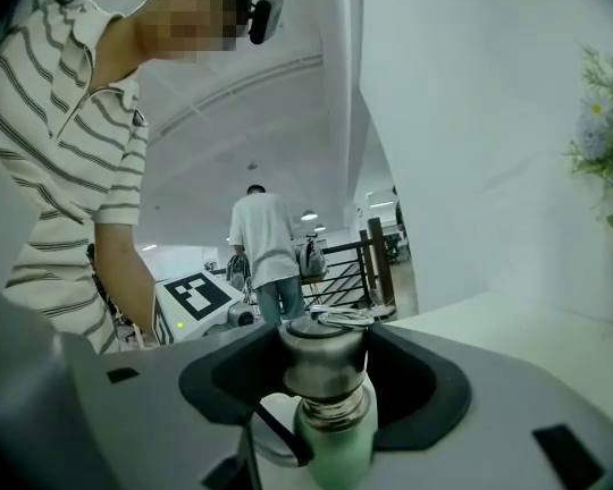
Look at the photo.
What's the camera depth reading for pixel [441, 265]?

Pixel [441, 265] sits about 60.3 cm away.

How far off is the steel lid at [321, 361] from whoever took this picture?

I'd estimate 7.3 cm.

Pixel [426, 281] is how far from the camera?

The depth is 77.0 cm.

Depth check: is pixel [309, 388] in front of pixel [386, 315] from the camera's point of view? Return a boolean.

true

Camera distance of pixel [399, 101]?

Looks like 57.5 cm.

